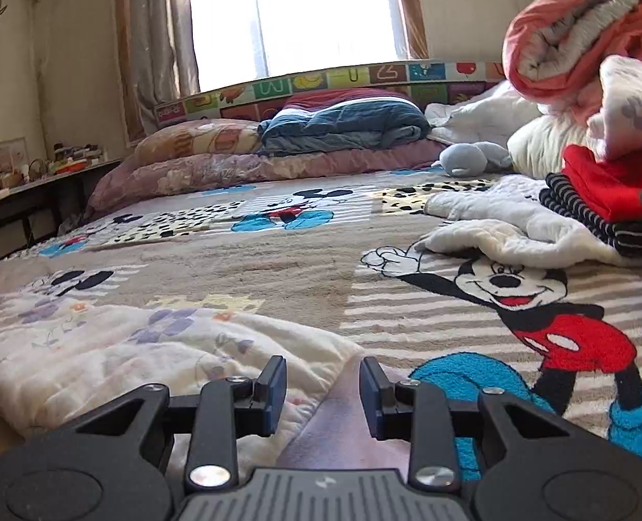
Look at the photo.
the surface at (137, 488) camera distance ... 4.8 centimeters.
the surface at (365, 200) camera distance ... 75.4 centimeters.
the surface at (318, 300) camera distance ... 35.2 centimeters.
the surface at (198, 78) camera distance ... 168.8 centimeters.
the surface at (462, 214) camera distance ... 51.4 centimeters.
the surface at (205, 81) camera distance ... 171.2 centimeters.
